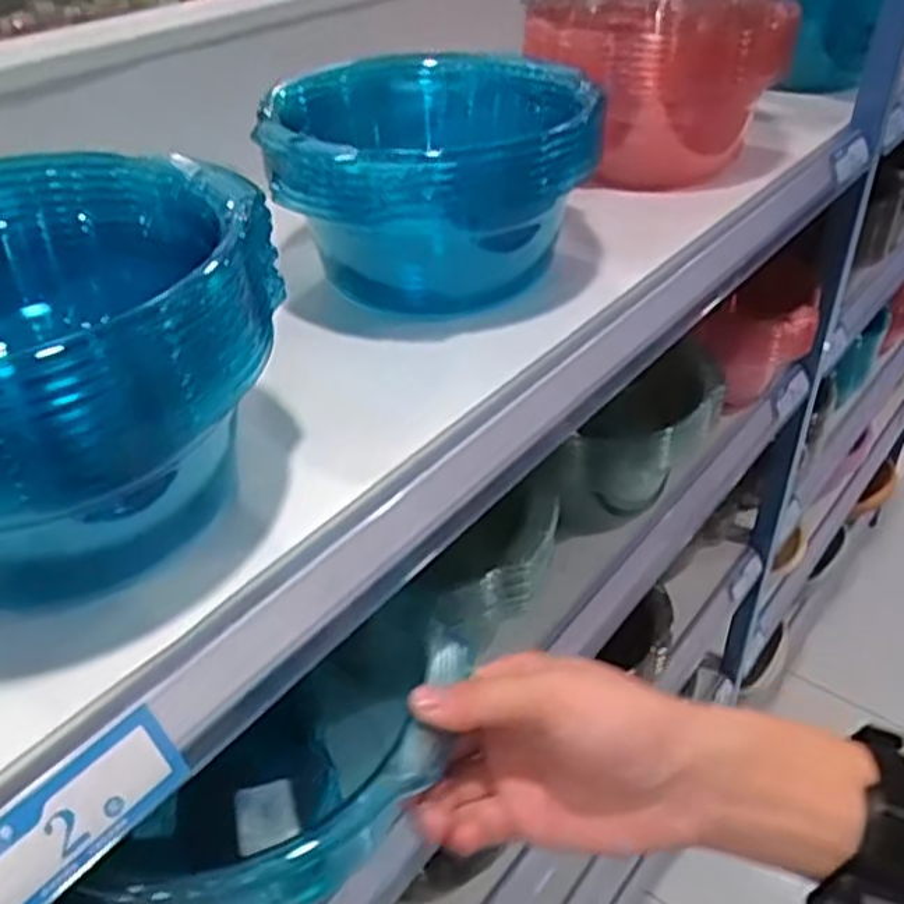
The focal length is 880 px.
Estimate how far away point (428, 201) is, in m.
0.535
